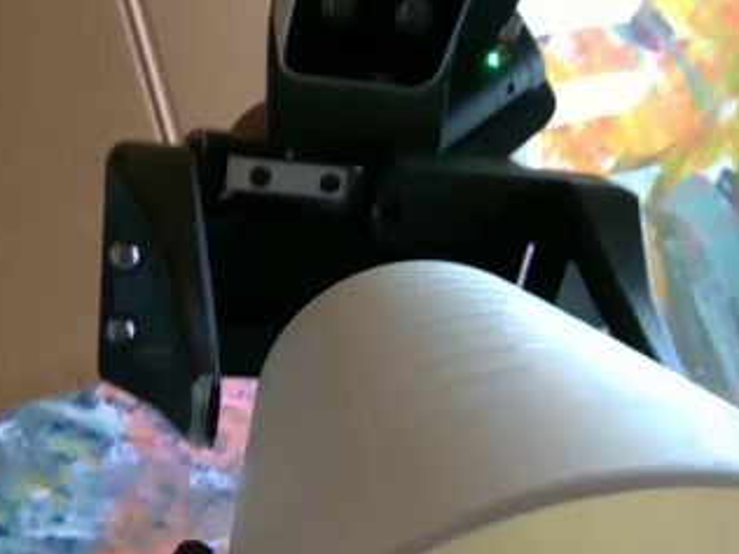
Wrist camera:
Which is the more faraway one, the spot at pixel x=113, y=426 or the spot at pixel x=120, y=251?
spot at pixel x=113, y=426

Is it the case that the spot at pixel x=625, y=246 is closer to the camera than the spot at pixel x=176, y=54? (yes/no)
yes

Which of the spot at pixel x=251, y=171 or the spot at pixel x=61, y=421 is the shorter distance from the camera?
spot at pixel x=251, y=171

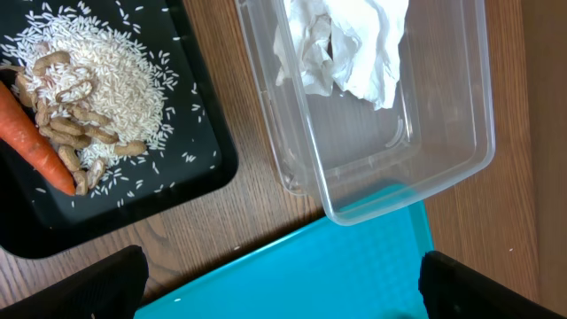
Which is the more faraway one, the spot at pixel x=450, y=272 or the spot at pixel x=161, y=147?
spot at pixel x=161, y=147

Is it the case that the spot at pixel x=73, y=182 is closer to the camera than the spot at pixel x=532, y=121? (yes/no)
yes

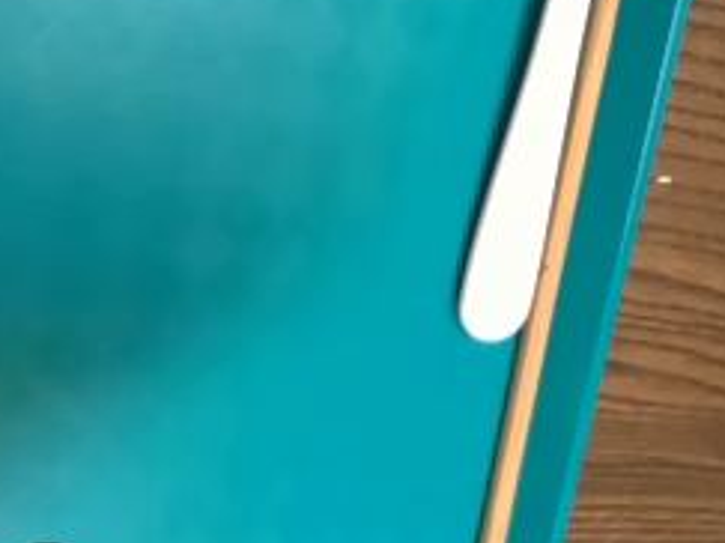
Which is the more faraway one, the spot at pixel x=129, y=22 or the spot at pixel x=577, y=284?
spot at pixel x=577, y=284

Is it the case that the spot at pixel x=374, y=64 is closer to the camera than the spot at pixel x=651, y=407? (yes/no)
yes

